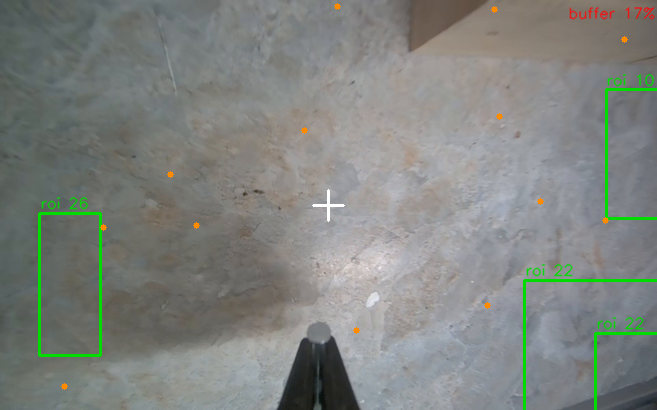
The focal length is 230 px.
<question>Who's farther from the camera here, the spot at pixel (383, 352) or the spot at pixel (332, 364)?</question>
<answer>spot at pixel (383, 352)</answer>
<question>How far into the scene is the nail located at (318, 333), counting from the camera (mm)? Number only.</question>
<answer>89</answer>
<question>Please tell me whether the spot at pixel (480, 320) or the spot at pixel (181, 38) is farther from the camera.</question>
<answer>spot at pixel (480, 320)</answer>
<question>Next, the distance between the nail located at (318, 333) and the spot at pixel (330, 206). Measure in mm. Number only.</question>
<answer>51</answer>
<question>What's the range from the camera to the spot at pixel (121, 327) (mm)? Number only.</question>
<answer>98</answer>
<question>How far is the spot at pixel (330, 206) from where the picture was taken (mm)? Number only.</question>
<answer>109</answer>
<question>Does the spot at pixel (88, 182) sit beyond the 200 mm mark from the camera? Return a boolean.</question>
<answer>False</answer>
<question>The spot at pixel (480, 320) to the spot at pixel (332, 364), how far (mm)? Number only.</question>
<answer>129</answer>
